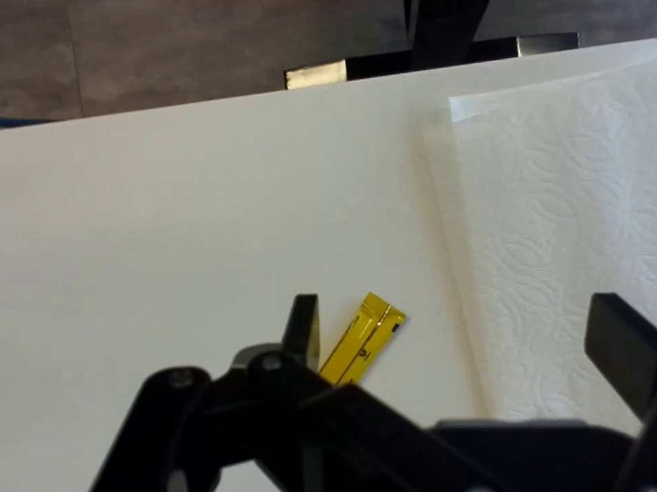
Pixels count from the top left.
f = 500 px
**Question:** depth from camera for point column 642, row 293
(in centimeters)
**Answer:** 29.3 centimeters

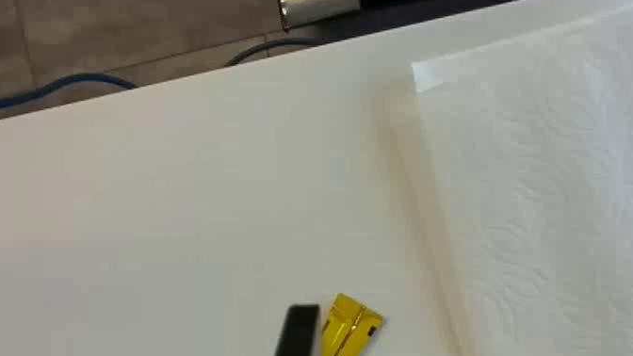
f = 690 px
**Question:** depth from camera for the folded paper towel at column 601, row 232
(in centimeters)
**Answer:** 35.0 centimeters

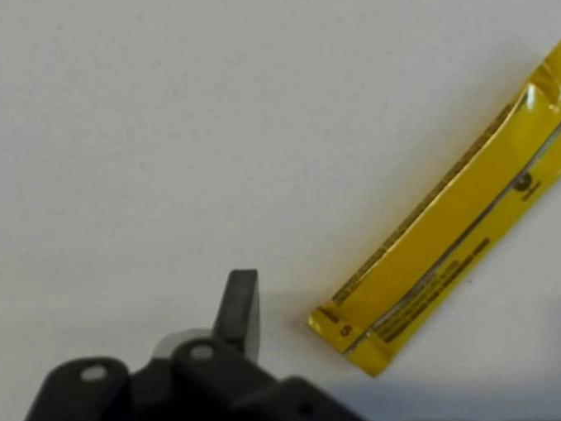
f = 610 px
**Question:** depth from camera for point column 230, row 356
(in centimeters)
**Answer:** 11.5 centimeters

